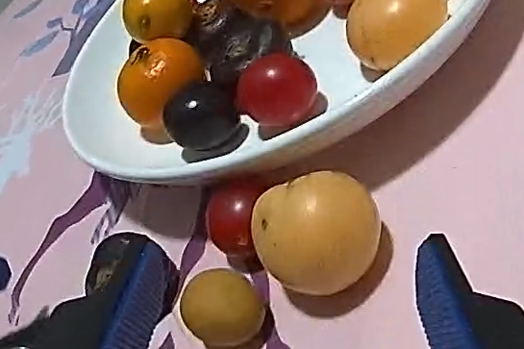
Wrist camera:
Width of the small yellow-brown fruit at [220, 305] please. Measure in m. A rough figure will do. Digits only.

0.03

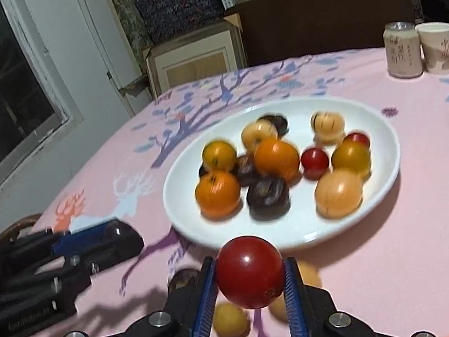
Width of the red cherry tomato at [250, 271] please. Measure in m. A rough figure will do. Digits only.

0.03

